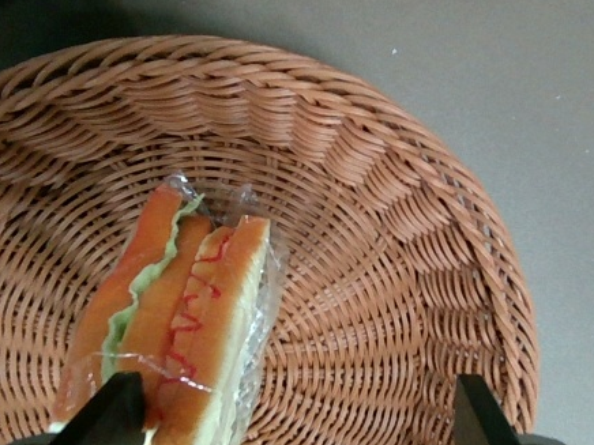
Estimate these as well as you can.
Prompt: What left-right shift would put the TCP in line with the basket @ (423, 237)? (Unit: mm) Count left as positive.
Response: -49

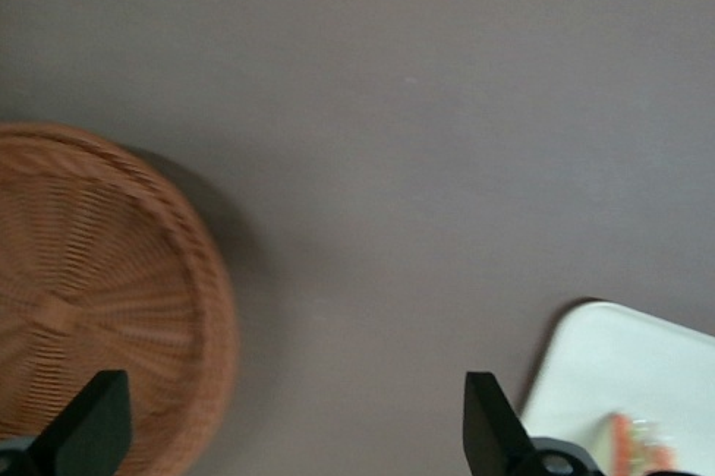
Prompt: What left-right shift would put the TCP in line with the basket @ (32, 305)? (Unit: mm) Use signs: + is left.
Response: 228

